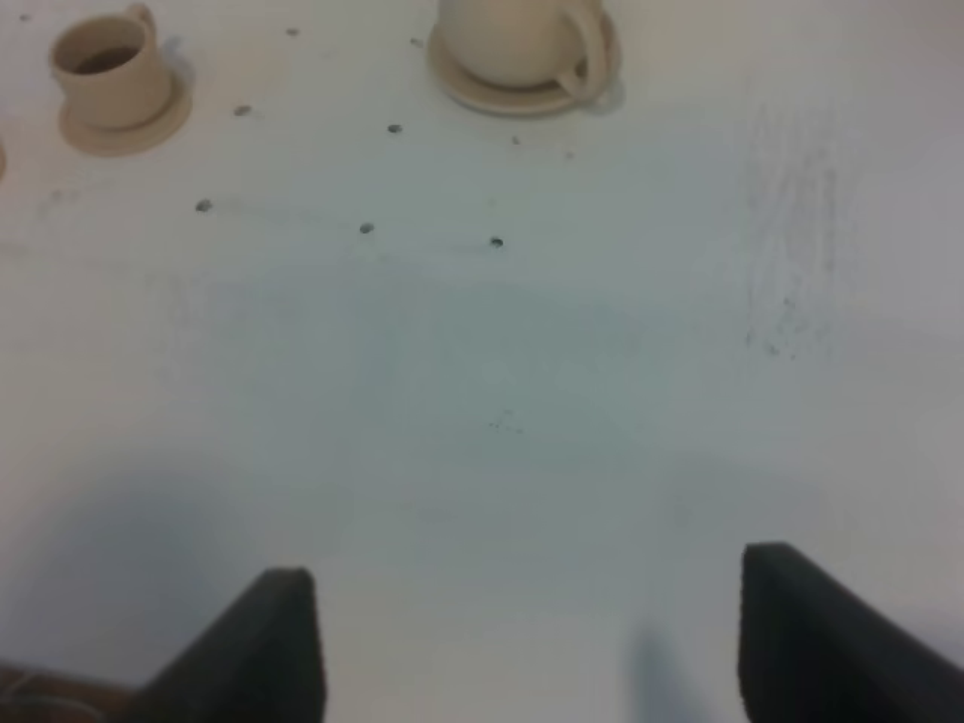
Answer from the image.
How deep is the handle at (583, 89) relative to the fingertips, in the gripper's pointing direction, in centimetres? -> 40.3 centimetres.
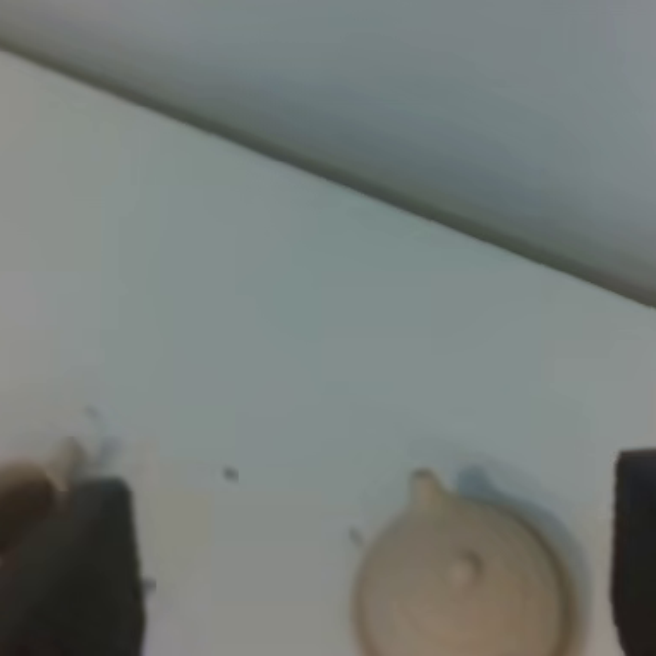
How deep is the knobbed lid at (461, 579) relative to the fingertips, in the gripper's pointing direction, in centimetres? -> 29.3 centimetres.
